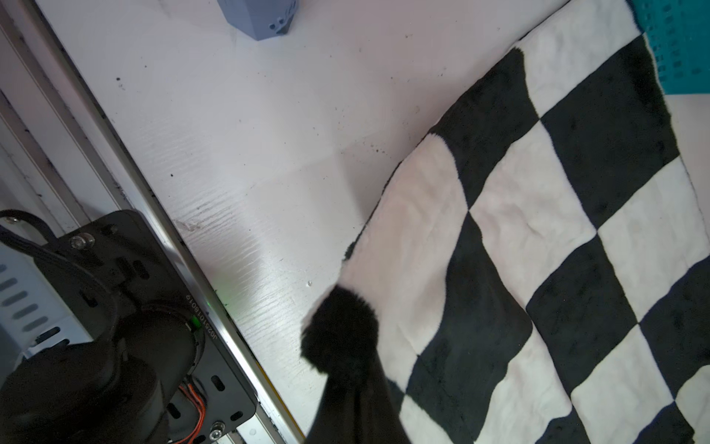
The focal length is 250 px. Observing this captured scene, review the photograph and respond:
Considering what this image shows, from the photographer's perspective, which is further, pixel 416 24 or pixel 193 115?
pixel 416 24

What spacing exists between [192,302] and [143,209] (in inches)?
3.16

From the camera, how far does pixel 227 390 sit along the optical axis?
217 millimetres

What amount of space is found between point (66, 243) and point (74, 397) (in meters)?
0.108

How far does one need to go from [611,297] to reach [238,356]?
44.1cm

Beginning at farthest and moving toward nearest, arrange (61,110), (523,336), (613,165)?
(613,165)
(523,336)
(61,110)

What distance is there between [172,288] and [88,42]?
178 millimetres

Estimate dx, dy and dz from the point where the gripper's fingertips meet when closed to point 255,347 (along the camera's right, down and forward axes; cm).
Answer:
(-9.1, 6.1, 13.3)

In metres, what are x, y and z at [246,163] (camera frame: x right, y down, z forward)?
(-0.091, -0.043, 0.209)

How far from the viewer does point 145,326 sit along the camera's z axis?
6.84 inches

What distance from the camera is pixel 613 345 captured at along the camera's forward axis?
32.5 cm

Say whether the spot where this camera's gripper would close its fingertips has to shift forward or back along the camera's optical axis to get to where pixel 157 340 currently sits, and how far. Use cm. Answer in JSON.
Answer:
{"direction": "forward", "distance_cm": 8.3}

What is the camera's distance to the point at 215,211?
8.21 inches

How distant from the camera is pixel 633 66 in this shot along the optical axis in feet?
0.902

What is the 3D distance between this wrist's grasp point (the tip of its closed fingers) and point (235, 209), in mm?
165

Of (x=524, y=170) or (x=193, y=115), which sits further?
(x=524, y=170)

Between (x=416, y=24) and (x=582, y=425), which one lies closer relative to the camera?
(x=416, y=24)

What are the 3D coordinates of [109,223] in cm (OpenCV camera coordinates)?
(-18.0, 0.4, 18.1)

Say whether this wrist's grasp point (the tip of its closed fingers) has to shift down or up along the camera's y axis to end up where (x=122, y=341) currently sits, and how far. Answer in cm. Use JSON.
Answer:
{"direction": "down", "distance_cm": 2.1}

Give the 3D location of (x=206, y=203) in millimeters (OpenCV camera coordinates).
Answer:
(-123, -12, 207)

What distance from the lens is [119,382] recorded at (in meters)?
0.140

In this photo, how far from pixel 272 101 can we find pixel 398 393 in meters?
0.252

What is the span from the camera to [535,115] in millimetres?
259

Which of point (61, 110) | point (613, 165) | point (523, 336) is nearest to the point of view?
point (61, 110)

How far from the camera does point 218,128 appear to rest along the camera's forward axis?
20.2 centimetres

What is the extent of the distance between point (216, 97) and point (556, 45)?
332 millimetres

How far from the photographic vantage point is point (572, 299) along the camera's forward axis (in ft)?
0.987
